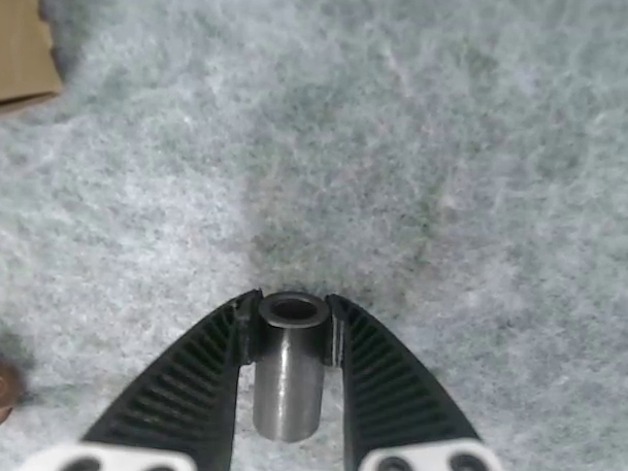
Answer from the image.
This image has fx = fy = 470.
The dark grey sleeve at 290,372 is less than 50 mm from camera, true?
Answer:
no
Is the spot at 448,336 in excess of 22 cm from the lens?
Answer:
no
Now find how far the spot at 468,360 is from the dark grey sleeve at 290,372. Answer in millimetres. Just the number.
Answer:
53
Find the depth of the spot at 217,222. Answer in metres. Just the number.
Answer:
0.121
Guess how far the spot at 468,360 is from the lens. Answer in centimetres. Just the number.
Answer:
13.3
